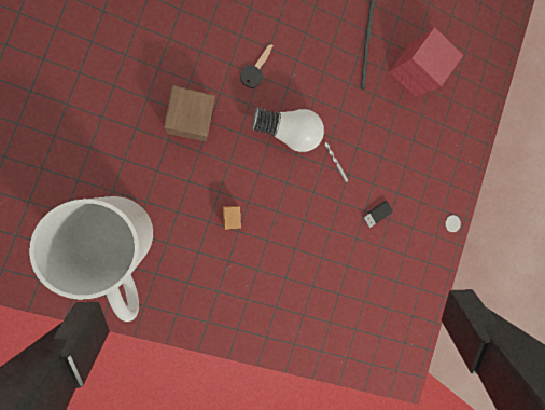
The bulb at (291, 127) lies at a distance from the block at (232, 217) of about 11.0cm.
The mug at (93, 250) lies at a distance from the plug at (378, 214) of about 31.3cm.
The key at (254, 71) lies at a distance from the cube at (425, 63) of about 18.9cm.
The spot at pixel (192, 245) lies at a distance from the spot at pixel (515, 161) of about 54.7cm.
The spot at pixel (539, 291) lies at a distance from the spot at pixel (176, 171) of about 50.6cm.
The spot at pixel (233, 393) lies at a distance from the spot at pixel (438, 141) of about 120.0cm.
